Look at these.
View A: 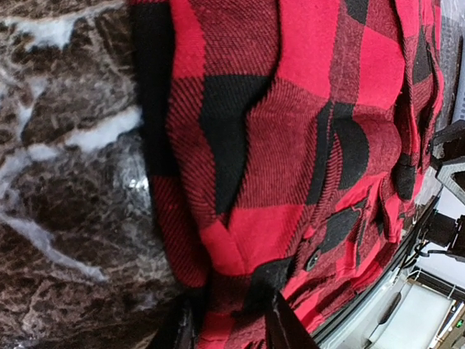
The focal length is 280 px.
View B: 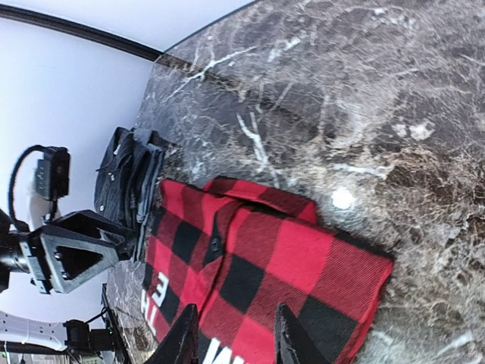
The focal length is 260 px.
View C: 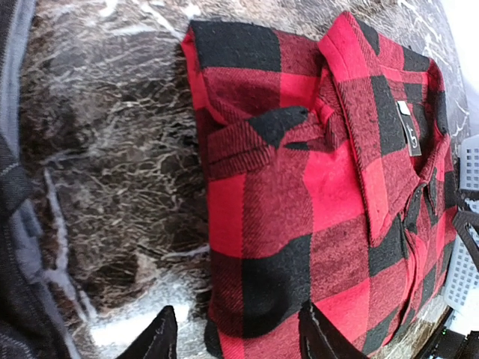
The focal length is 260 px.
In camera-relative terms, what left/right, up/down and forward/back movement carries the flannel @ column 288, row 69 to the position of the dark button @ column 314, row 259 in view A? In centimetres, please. Right 2.6 cm, down 7.1 cm, forward 5.2 cm
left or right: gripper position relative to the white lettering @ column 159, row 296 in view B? Right
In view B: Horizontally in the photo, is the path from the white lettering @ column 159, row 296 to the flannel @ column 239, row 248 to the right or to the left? Right
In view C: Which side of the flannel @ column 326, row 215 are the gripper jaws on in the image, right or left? Left
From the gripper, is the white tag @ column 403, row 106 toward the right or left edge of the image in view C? Right
